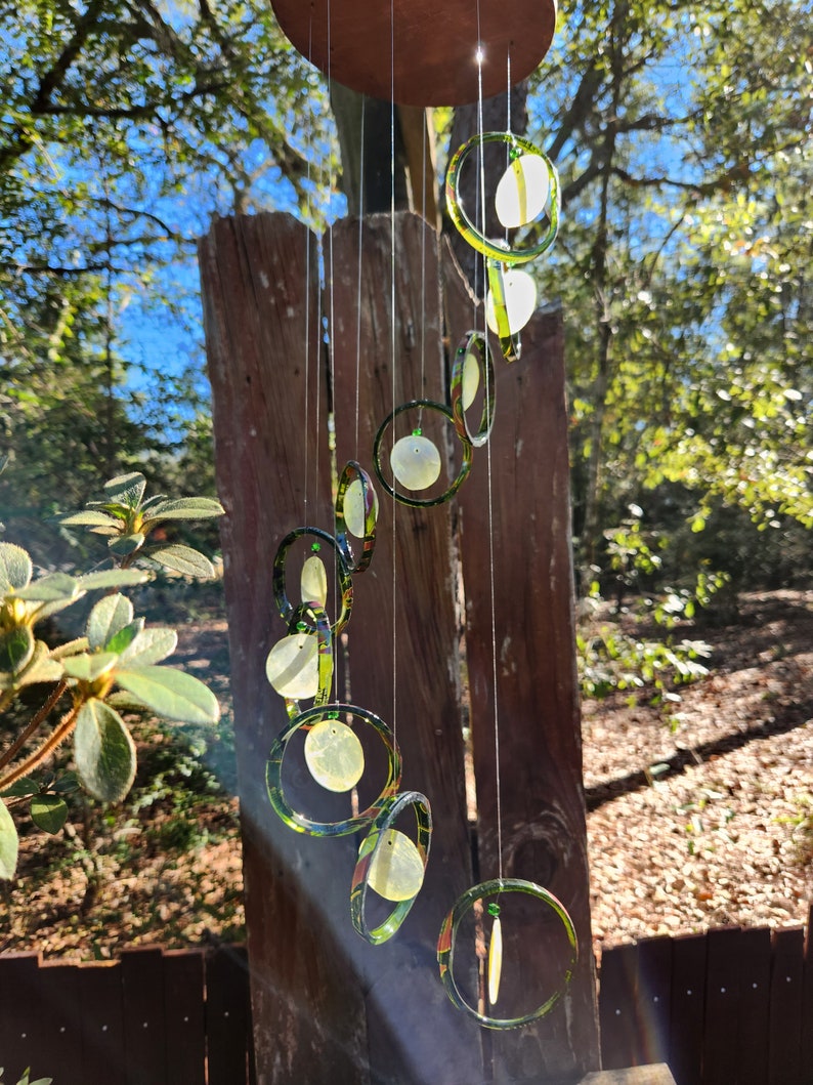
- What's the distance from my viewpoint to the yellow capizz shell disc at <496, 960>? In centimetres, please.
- 48.9 cm
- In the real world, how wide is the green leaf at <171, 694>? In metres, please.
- 0.021 m
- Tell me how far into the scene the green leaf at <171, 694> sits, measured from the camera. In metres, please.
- 0.368 m
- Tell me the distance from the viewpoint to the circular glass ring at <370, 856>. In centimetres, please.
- 43.7 cm
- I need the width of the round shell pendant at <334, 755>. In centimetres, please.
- 4.1 cm
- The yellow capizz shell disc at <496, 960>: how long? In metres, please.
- 0.052 m
